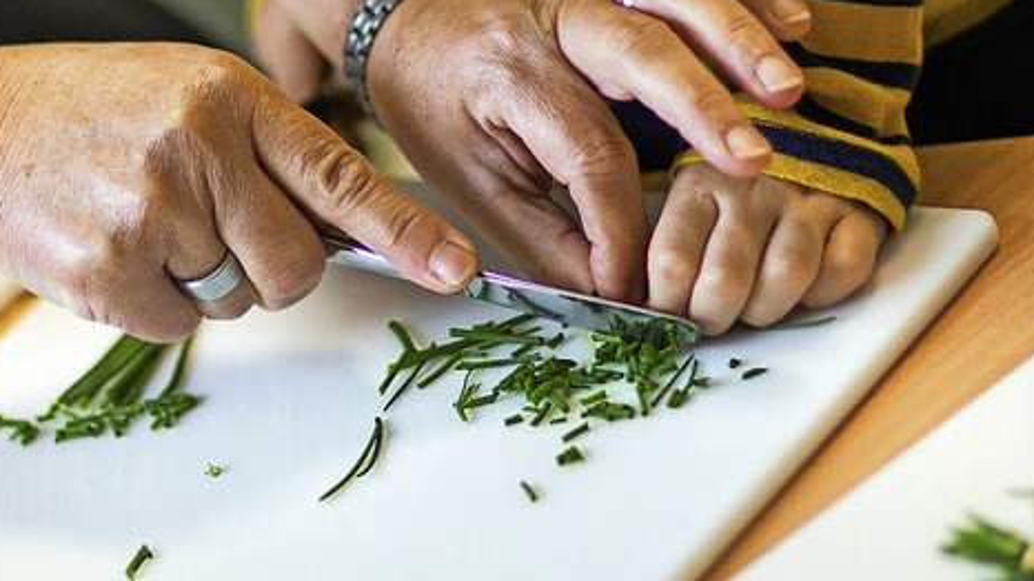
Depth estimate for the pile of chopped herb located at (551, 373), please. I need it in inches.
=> about 31.8in
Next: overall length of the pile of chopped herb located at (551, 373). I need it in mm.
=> about 98mm
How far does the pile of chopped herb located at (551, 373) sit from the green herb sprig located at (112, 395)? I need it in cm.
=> about 17.9cm
